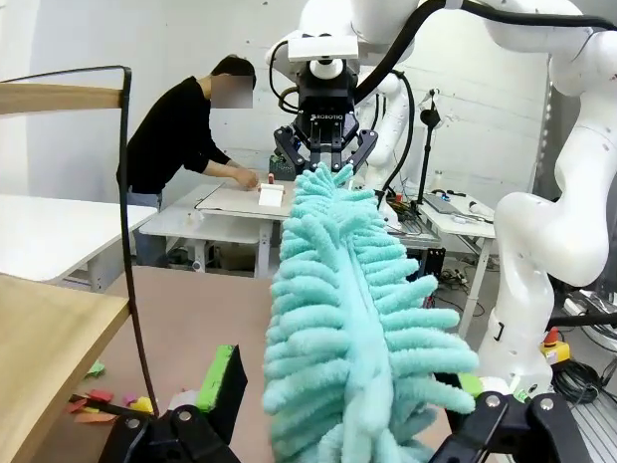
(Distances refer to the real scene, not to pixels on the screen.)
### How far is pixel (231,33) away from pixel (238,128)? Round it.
88 cm

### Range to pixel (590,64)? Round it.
40 cm

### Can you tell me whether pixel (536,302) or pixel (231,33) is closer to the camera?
Pixel (536,302)

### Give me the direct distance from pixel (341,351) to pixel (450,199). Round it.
233 cm

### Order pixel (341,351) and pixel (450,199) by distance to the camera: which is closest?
Pixel (341,351)

